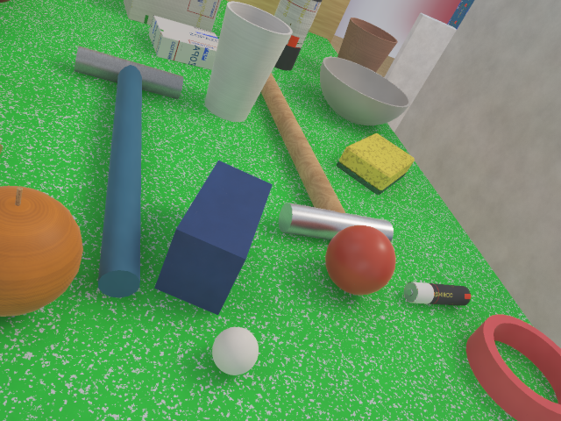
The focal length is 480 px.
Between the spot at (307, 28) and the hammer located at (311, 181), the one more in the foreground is the hammer located at (311, 181).
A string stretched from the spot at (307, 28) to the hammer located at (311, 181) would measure 37.0 cm.
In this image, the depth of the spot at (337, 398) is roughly 30.9 cm.
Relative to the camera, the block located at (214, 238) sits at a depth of 29.8 cm.
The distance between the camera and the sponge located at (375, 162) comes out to 55.8 cm.
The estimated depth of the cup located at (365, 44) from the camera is 78.8 cm.
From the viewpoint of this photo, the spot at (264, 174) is 49.3 cm away.
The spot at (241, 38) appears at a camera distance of 49.5 cm.
